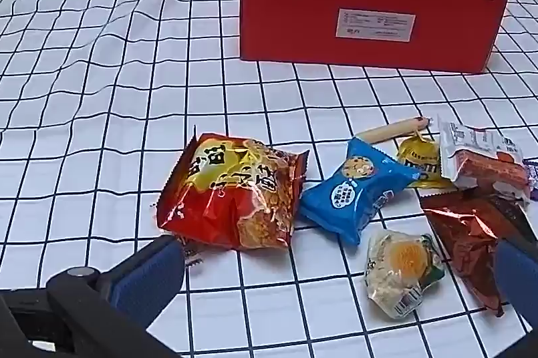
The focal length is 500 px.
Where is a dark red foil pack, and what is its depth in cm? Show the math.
Location: (470, 222)
Endpoints: (449, 262), (527, 222)
Apparent span = √((527 − 449)² + (262 − 222)²) = 88 px
Physical span ≈ 6.3 cm
Depth = focal length × physical span ÷ apparent span = 500 × 6.3 ÷ 88 = 35.8 cm
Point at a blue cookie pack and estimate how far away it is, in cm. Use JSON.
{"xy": [343, 201], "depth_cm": 37.2}
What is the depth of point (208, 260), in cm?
34.6
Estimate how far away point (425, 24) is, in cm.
52.3
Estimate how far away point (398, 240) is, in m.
0.343
